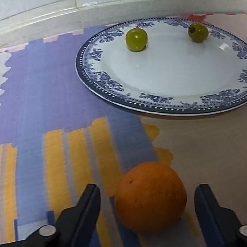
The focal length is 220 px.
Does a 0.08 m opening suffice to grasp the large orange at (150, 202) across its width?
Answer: yes
